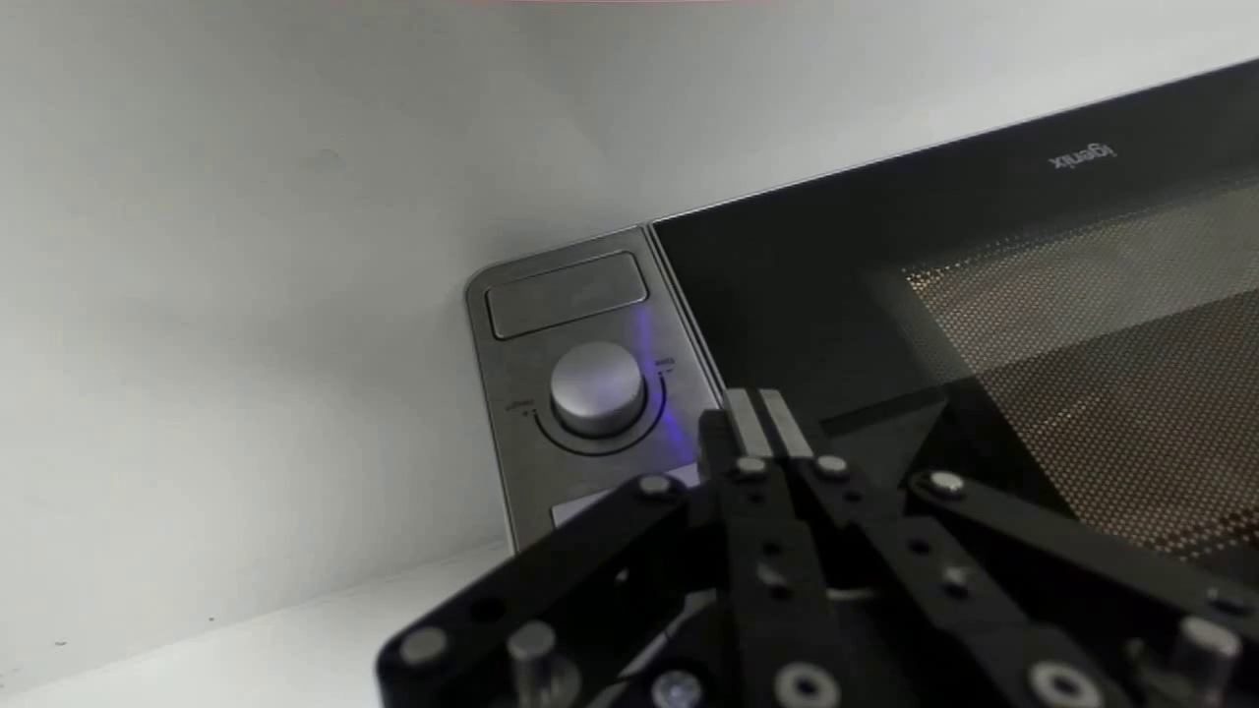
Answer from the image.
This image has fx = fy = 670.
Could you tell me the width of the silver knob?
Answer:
That'd be about 3.0cm.
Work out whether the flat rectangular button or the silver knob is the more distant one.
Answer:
The flat rectangular button lies farther out.
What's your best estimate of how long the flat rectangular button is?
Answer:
I'd say 5.9cm.
